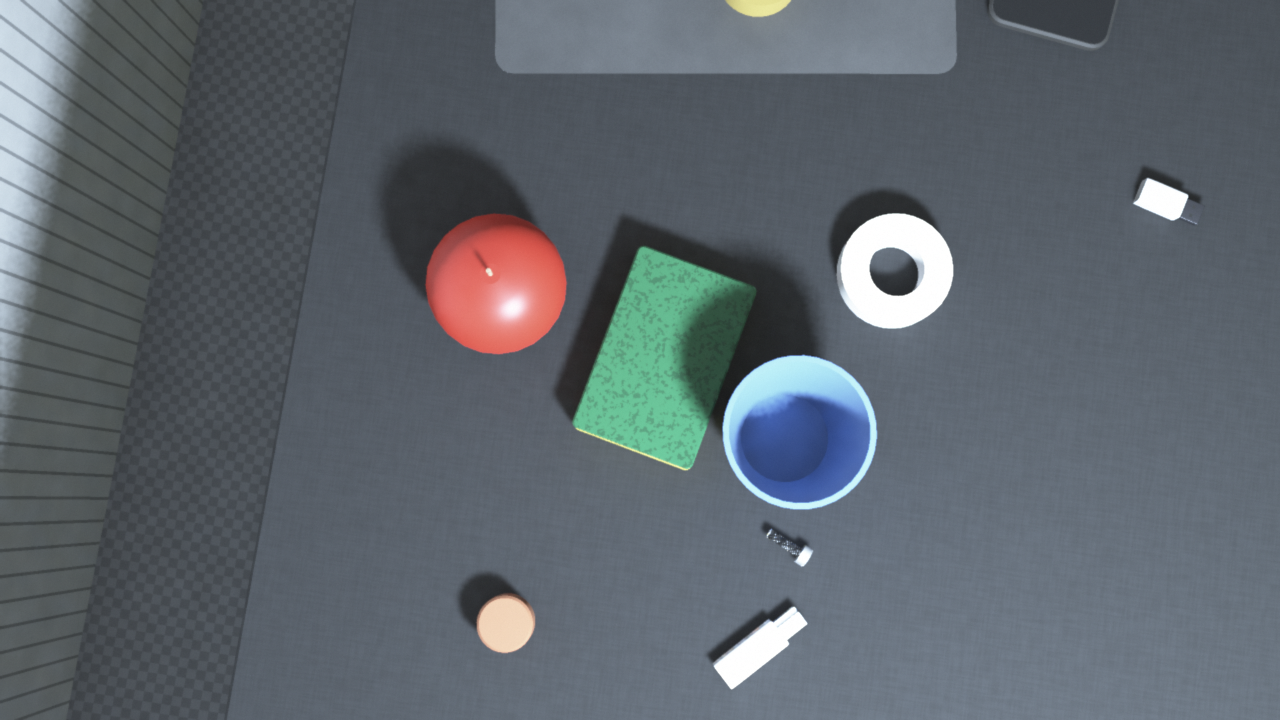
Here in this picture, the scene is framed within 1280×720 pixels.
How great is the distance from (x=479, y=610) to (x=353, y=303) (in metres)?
0.190

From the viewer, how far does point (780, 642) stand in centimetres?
80.0

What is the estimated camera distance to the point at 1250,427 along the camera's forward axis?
82.5 cm

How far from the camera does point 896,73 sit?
844mm

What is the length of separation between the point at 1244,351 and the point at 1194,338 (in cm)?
3.0

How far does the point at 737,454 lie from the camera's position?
77.3 cm

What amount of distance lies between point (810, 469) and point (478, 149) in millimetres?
267

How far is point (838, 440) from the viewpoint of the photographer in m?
0.800

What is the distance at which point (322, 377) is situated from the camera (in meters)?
0.825

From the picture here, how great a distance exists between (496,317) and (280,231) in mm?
801

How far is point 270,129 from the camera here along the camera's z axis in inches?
59.37

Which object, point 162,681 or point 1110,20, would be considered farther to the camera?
point 162,681

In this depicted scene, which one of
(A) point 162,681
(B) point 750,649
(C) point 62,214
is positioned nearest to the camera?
(B) point 750,649

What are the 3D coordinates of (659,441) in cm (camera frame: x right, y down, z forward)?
(1.1, 4.5, 79.8)

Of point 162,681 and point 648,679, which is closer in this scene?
point 648,679

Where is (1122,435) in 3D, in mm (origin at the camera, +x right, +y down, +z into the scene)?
(277, 43, 824)

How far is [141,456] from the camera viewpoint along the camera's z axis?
4.834ft

